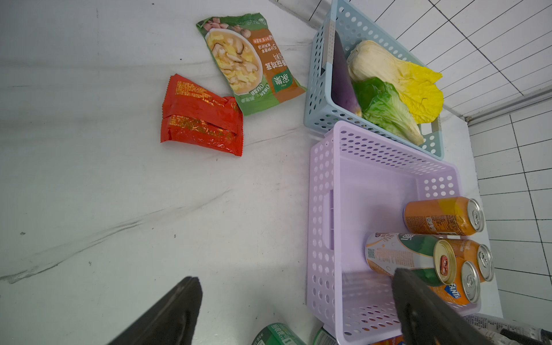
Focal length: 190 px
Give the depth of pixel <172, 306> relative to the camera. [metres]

0.069 metres

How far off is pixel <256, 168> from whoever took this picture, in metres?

0.286 metres

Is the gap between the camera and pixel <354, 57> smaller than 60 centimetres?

yes

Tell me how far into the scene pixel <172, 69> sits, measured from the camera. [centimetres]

25.7 centimetres

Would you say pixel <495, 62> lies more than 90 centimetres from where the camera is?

no

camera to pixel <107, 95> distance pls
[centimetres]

21.7 centimetres

